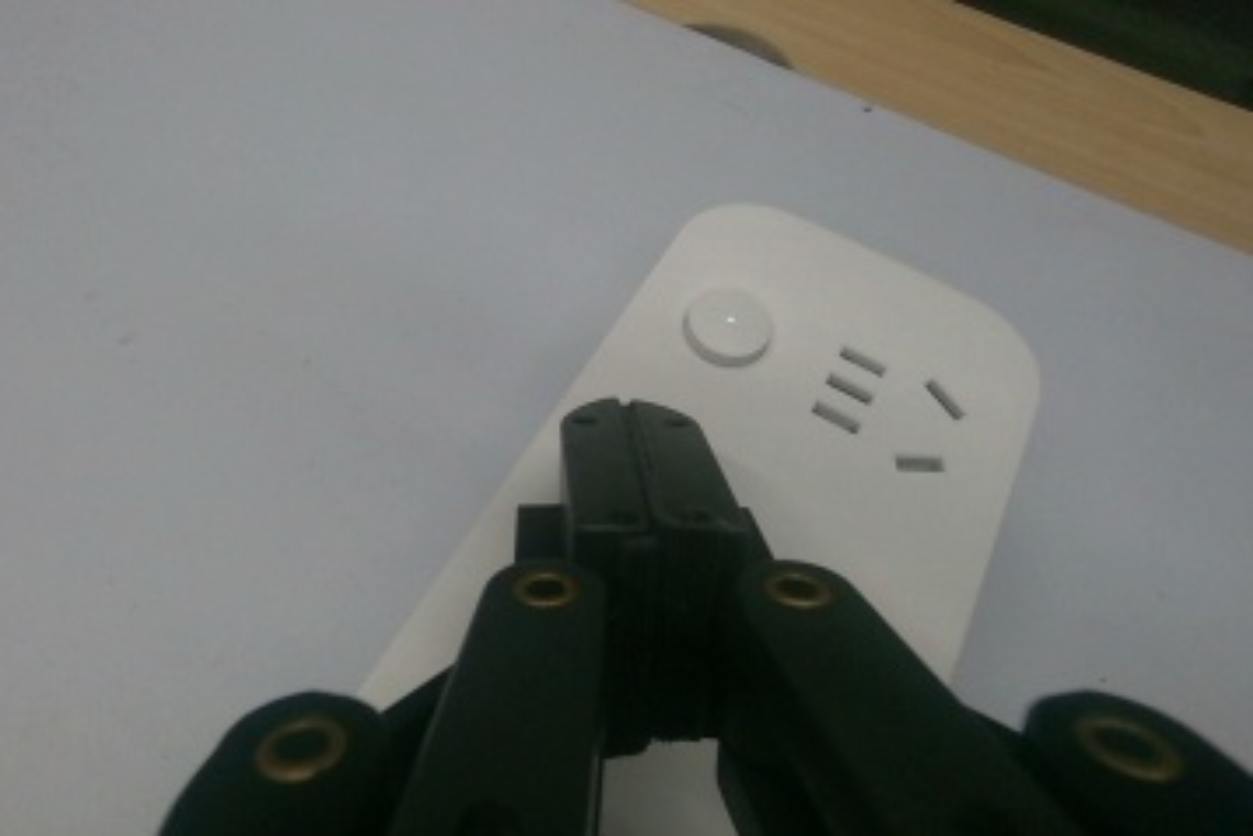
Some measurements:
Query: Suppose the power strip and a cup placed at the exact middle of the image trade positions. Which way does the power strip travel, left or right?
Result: left
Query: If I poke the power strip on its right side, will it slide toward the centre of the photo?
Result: yes
